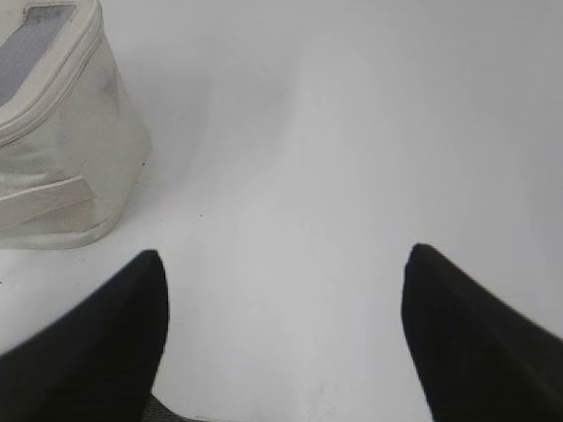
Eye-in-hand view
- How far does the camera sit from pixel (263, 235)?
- The depth of pixel (263, 235) is 16 inches.
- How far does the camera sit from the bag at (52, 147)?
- The depth of the bag at (52, 147) is 12 inches.
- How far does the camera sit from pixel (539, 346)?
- The depth of pixel (539, 346) is 3 inches.
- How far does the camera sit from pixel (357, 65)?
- The depth of pixel (357, 65) is 20 inches.
